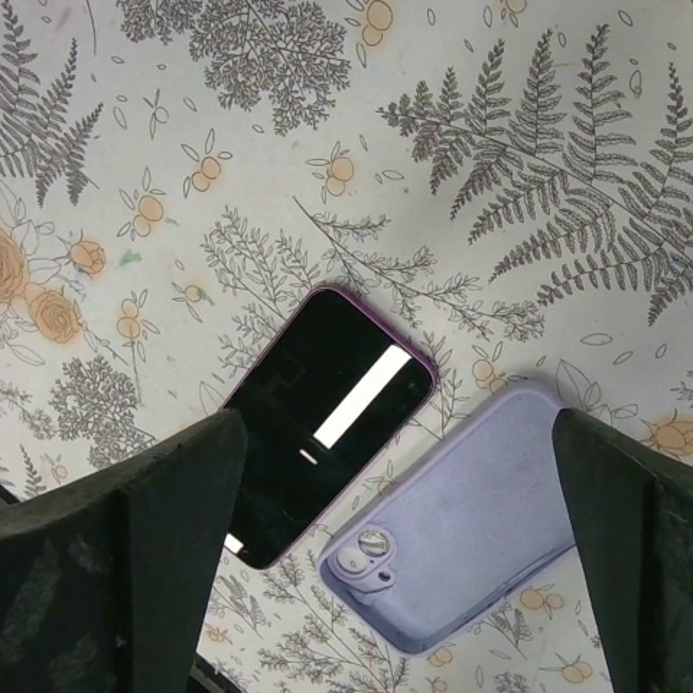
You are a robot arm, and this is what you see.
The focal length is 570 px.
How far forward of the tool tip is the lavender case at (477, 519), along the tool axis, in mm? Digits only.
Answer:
30
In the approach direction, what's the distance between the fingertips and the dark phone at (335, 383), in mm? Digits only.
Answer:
74
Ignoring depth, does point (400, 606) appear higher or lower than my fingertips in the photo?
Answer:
lower
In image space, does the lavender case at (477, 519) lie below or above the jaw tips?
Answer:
below
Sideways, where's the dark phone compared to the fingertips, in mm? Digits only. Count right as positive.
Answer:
-28
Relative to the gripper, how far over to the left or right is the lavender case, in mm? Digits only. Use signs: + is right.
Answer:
38
